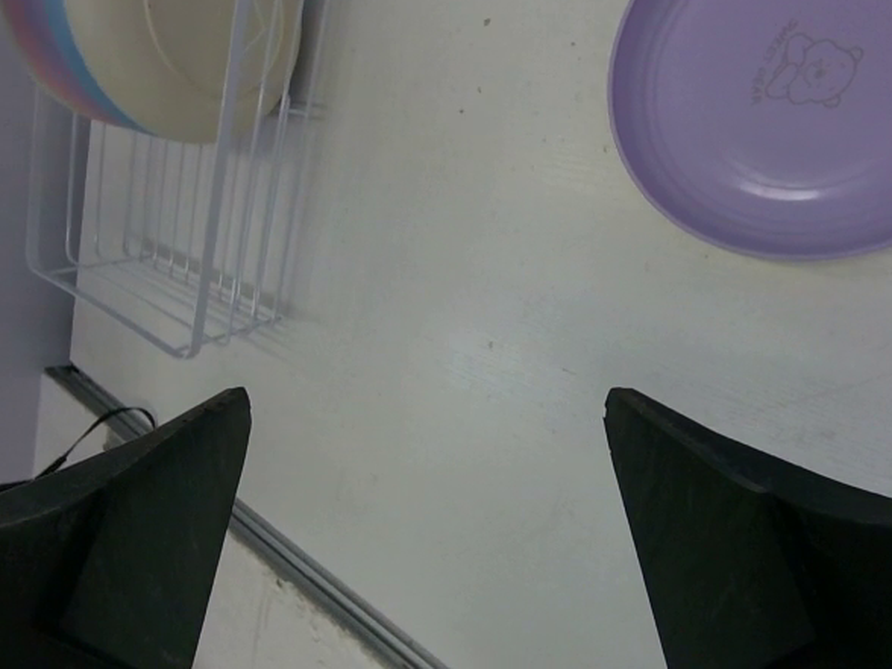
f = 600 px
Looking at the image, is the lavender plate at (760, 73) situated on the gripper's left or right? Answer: right
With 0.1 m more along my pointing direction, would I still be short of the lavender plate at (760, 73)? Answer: yes
